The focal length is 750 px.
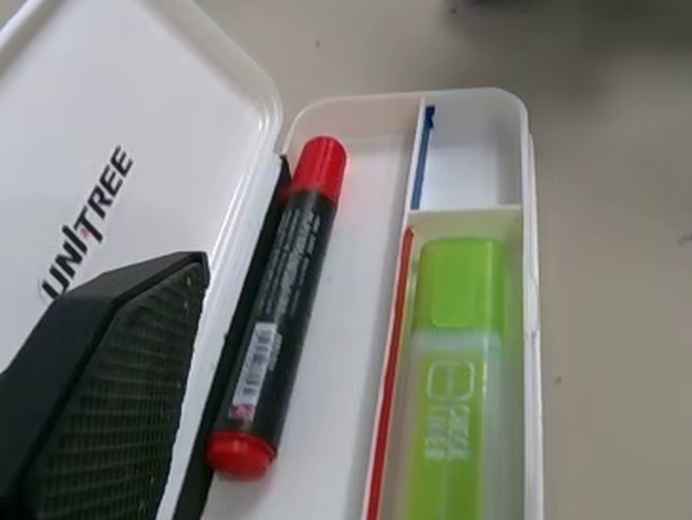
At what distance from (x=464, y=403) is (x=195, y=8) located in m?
0.146

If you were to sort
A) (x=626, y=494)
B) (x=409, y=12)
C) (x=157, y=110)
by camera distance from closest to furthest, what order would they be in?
(x=626, y=494), (x=157, y=110), (x=409, y=12)

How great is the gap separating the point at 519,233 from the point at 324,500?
0.095 meters

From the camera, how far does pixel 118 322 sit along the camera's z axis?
0.076 m

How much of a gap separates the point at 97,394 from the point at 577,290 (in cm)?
16.8

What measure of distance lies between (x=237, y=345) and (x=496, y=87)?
145 mm

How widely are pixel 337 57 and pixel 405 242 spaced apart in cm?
12.3

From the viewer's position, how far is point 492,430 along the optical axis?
18.7 centimetres

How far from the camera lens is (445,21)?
0.319 metres

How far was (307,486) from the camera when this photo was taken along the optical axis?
0.625 feet

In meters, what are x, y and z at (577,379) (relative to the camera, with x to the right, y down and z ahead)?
(0.061, 0.031, 0.194)

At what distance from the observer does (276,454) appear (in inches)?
7.68

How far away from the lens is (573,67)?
11.05 inches

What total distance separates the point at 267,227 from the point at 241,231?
1.5 cm

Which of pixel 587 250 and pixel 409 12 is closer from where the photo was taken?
pixel 587 250

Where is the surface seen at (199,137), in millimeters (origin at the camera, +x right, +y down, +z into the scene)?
(-43, -37, 225)

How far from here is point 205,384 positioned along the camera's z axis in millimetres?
199

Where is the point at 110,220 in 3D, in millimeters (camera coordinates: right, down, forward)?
(-58, -10, 189)

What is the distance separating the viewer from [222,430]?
0.190 m

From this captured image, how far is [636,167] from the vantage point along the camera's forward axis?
240mm

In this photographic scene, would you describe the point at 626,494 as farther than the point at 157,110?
No

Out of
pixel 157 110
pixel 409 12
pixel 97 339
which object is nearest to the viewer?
pixel 97 339

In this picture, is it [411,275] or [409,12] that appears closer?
[411,275]
